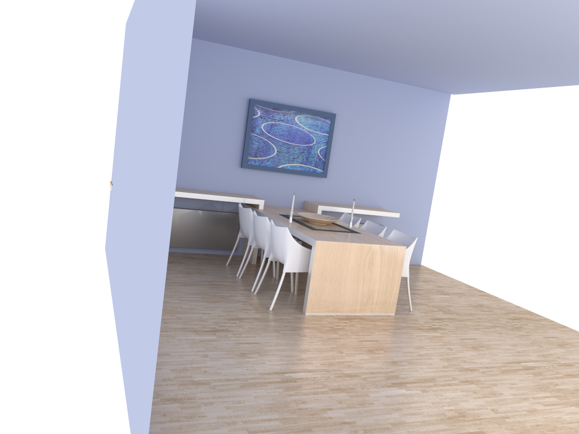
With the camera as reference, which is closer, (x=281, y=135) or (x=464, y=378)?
(x=464, y=378)

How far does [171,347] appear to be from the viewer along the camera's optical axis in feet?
11.7

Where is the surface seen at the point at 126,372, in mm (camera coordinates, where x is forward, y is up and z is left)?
(2865, -890, 929)

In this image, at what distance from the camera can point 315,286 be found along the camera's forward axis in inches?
185

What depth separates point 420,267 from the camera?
784 cm

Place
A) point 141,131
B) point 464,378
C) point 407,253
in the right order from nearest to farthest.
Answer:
1. point 141,131
2. point 464,378
3. point 407,253

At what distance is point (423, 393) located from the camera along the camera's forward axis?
3413 mm

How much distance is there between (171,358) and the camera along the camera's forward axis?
3.40 m

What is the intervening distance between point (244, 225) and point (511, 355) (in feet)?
10.1

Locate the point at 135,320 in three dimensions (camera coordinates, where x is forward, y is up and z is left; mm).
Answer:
(2664, -548, 816)

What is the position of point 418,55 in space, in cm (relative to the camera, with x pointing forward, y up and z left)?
(538, 174, -138)

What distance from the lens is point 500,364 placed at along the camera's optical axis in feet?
13.6

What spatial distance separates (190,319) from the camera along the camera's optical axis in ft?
13.7

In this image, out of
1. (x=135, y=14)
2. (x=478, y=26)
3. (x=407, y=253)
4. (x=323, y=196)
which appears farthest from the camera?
(x=323, y=196)

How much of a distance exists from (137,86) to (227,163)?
290 centimetres

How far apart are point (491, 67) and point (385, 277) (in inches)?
103

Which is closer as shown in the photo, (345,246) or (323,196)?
(345,246)

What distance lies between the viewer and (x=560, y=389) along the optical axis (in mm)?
3798

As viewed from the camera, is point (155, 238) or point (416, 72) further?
point (416, 72)

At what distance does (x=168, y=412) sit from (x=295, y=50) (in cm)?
458

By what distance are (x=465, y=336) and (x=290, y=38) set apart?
3.55 meters

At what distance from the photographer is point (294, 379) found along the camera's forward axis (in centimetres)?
335

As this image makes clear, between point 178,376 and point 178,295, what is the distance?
65.1 inches
